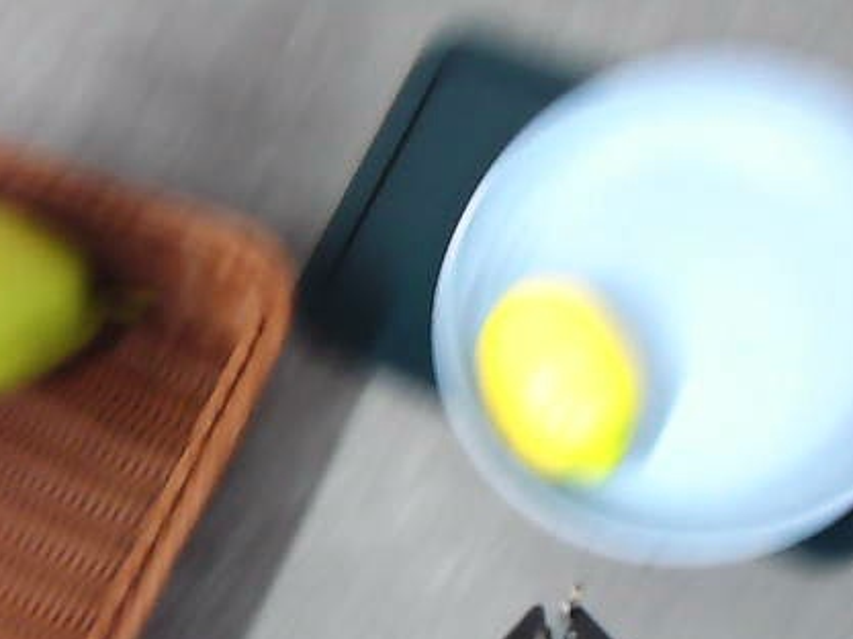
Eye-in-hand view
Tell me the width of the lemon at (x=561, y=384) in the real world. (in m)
0.058
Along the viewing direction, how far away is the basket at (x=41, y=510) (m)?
0.385
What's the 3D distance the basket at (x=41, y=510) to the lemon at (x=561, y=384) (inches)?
9.1
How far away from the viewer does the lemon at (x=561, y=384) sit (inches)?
12.5
